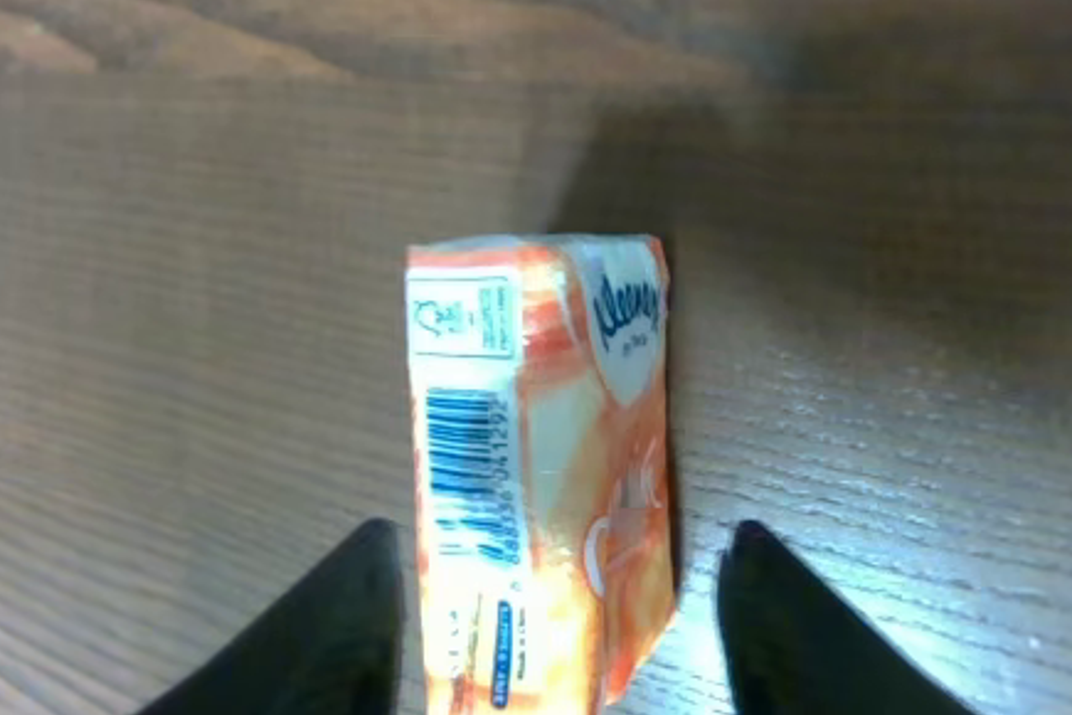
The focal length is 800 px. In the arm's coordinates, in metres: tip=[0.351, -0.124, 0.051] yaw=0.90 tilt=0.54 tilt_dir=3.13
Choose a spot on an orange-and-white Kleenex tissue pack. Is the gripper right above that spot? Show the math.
Orange-and-white Kleenex tissue pack: at (533, 309)
Going straight down, the gripper lands at: (577, 531)
Gap right in the picture ≈ -0.004 m
Gap up in the picture ≈ 0.030 m
Picture right, in the arm's axes = (cos(yaw), sin(yaw)) = (cos(0.90), sin(0.90)) = (0.622, 0.783)
Picture up, in the arm's axes = (-sin(yaw), cos(yaw)) = (-0.783, 0.622)
Move = gap right × picture right + gap up × picture up = -0.004 × (0.622, 0.783) + 0.030 × (-0.783, 0.622) = (-0.026, 0.016) m
New position = tip + move = (0.351, -0.124) + (-0.026, 0.016) = (0.325, -0.108) m
Distance to move = √((-0.026)² + 0.016²) = 0.031 m
Lined up (within 0.02 m)? 0.031 ≥ 0.02, so no
